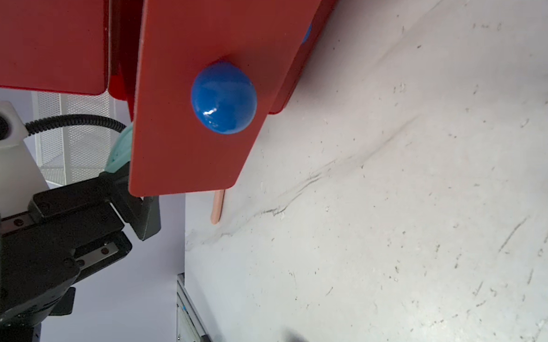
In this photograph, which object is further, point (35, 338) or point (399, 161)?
point (35, 338)

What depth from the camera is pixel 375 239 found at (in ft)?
0.705

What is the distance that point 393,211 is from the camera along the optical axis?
0.201 metres

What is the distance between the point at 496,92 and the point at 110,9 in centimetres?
23.5

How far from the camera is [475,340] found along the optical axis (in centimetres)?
15.1

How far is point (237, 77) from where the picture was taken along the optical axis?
0.528 feet

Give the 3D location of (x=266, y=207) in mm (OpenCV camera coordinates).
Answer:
(-6, 40, 361)

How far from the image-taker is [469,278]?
155 mm

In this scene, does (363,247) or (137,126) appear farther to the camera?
(363,247)

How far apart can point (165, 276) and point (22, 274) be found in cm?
56.8

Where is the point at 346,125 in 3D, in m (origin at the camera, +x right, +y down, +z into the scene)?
(0.058, -0.033, 0.243)

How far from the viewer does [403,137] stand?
19.5 cm

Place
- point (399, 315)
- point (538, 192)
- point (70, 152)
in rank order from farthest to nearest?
point (70, 152), point (399, 315), point (538, 192)

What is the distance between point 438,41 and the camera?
0.175 m

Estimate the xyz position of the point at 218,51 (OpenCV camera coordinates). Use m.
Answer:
(-0.025, -0.052, 0.158)

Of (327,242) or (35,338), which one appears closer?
(327,242)

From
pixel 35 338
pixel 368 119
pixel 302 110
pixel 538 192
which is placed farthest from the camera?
pixel 35 338

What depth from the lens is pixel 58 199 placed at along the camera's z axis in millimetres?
268

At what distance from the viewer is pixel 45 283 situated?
23.0 centimetres

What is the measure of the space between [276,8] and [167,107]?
0.239 feet

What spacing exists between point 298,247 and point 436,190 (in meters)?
0.160

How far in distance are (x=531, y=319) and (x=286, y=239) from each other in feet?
0.731

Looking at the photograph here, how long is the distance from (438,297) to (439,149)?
0.082m
